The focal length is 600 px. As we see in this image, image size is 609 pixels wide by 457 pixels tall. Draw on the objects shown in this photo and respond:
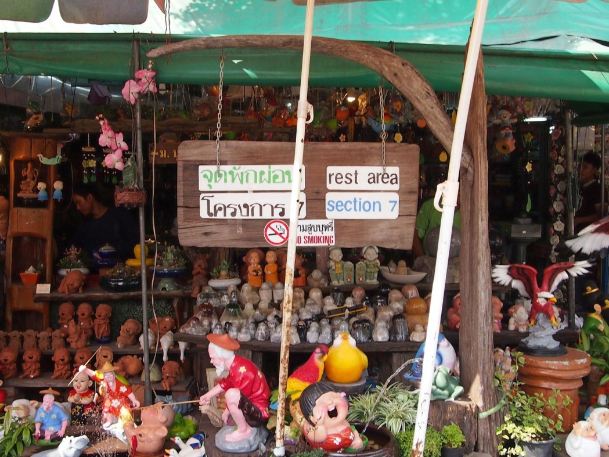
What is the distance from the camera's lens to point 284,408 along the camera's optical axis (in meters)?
2.98

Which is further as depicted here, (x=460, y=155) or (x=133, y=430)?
(x=133, y=430)

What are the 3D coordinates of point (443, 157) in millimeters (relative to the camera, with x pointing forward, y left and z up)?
(6403, -1472, 756)

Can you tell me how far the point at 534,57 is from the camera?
3803 millimetres

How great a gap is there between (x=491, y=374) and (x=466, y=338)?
23 centimetres

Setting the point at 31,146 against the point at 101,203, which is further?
the point at 101,203

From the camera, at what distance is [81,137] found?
7.66 meters

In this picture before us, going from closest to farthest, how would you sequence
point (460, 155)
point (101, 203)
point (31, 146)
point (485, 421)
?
point (460, 155) < point (485, 421) < point (31, 146) < point (101, 203)

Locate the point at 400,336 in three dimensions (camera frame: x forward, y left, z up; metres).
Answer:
(4.22, -0.67, -0.76)

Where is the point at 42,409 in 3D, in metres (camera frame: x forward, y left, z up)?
(3.76, 1.67, -1.15)

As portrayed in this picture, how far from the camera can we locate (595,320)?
4.40 metres

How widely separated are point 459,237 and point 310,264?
137 cm

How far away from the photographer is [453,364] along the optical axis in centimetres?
364

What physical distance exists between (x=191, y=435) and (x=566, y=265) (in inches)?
104

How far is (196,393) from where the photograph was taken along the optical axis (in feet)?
15.1

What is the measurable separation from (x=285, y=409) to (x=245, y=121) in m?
2.83

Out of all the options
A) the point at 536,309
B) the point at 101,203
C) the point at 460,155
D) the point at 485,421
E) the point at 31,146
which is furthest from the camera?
the point at 101,203

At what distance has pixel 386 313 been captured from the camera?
14.4 feet

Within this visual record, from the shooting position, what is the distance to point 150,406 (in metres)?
3.58

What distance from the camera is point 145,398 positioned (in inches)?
150

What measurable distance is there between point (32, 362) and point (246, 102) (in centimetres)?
330

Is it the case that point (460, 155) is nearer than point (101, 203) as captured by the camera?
Yes

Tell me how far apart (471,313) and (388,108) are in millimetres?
2732
